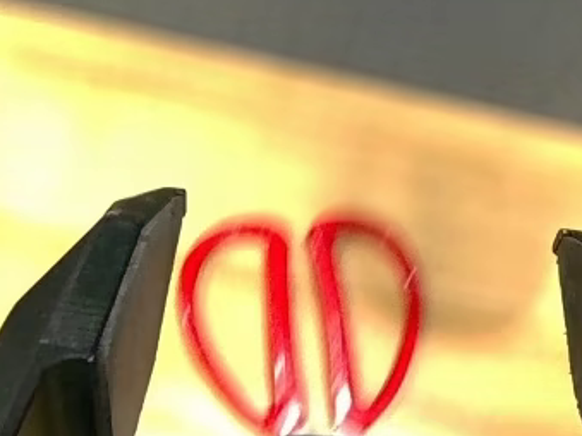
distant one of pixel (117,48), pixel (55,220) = pixel (117,48)
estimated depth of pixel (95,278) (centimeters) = 9.0
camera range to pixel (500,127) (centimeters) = 31.9
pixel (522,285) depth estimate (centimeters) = 27.6
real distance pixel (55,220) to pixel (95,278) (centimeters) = 19.4
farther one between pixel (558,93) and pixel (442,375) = pixel (558,93)
